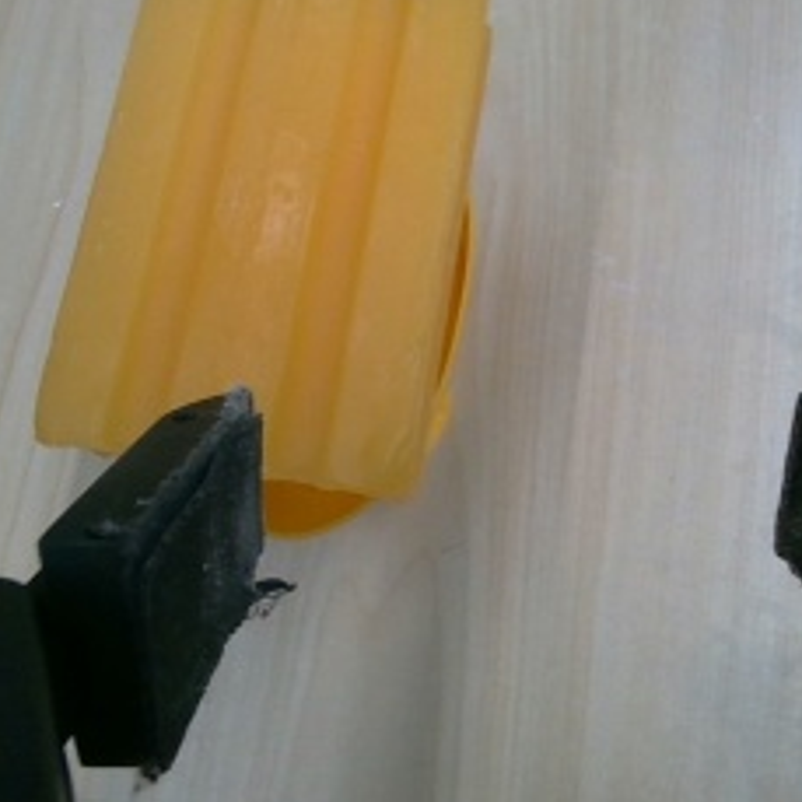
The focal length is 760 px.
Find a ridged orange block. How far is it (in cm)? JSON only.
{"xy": [267, 274], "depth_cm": 14.1}
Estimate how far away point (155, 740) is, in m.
0.070
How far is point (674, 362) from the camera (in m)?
0.219
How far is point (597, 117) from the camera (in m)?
0.236
